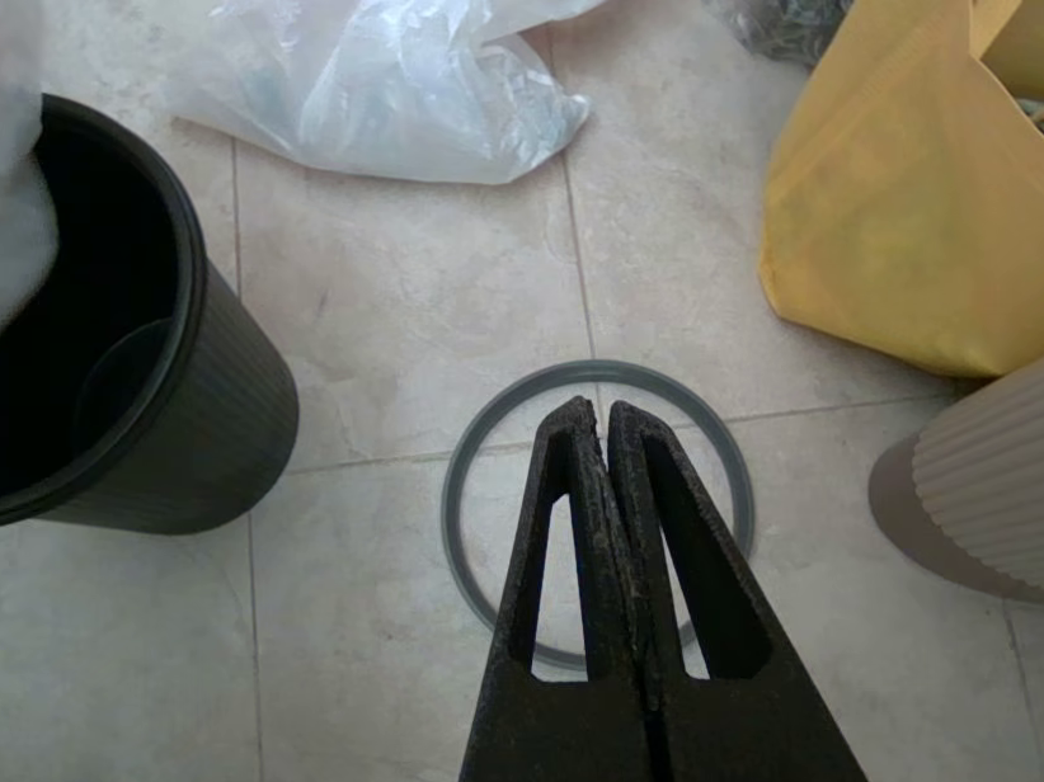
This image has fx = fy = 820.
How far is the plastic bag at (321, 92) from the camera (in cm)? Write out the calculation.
Actual size ≈ 34.4 cm
Opposite edges: (170, 92), (564, 92)
Size in pixels = 564 - 170 = 394 px
Distance from the camera = focal length · actual size / size in pixels = 820 · 34.4 / 394 = 71.6 cm
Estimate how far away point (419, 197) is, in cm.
73.5
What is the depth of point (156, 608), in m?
0.67
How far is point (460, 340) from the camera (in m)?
0.71
